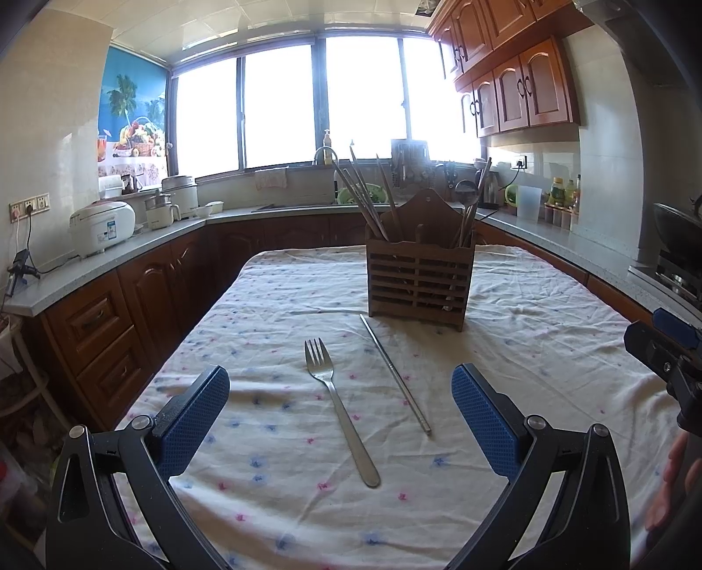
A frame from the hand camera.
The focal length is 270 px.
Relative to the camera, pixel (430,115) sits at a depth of 173.8 centimeters.
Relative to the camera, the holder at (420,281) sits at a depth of 35.2 centimeters.
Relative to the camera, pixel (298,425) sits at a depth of 21.7 centimeters.
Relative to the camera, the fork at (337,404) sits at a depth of 24.1 centimeters.
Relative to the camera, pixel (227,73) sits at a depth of 161.5 centimeters.
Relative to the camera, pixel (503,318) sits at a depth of 36.2 centimeters.
